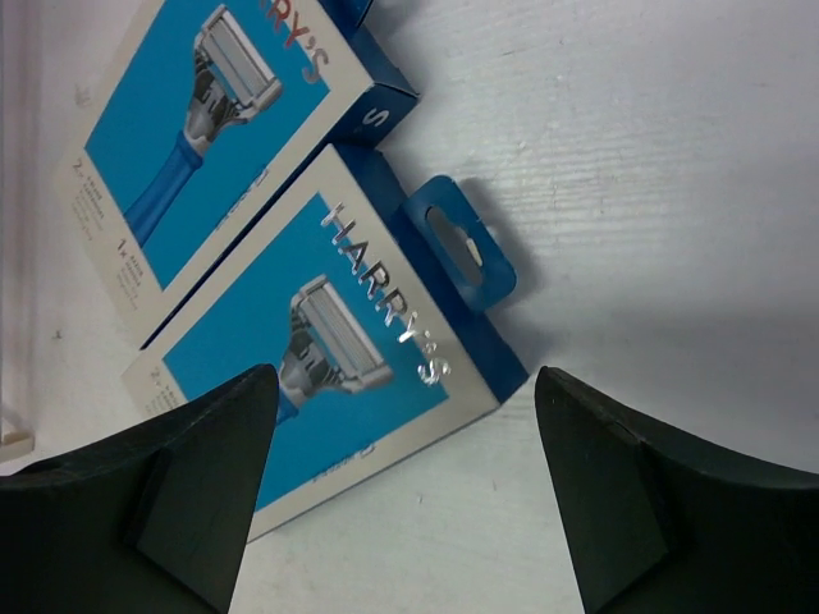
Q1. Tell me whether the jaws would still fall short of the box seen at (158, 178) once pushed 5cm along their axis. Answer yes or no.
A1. Yes.

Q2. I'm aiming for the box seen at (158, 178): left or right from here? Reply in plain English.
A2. The side of the gripper that the box seen at (158, 178) is on is the left.

